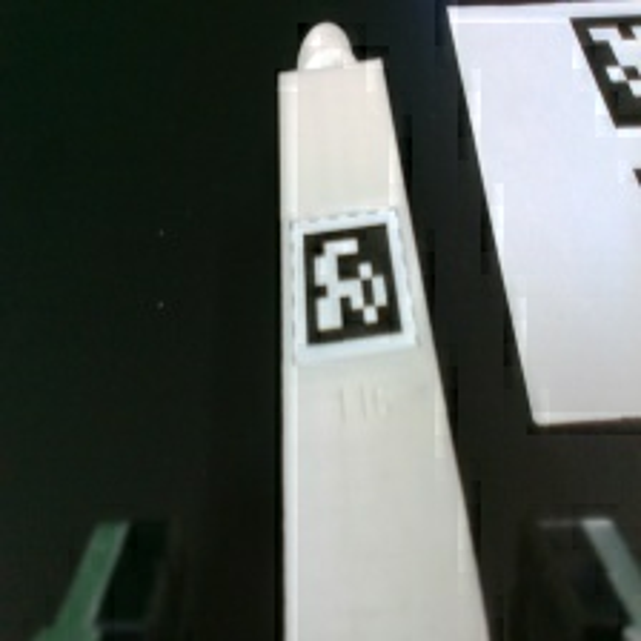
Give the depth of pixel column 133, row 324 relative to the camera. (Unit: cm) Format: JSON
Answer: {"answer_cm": 13.8}
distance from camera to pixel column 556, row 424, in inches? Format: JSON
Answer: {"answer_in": 4.6}
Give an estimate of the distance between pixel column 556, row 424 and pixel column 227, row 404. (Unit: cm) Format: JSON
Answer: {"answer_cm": 8.7}
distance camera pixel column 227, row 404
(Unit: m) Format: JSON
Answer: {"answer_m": 0.125}
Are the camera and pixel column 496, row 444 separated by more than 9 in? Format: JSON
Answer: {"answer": false}
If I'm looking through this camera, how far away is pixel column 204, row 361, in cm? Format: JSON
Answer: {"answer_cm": 13.1}
